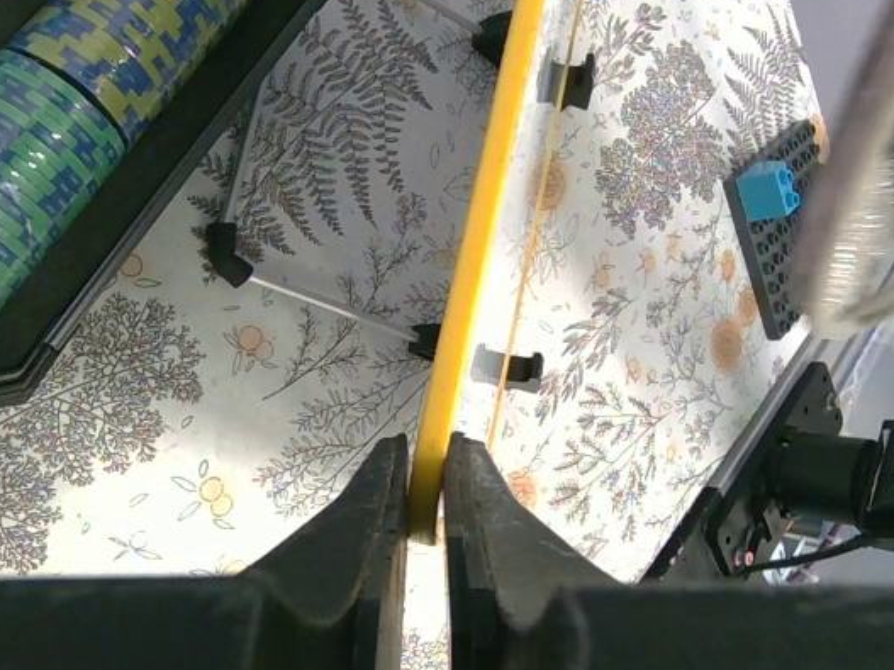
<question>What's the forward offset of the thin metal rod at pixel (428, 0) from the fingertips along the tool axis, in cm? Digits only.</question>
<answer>27.3</answer>
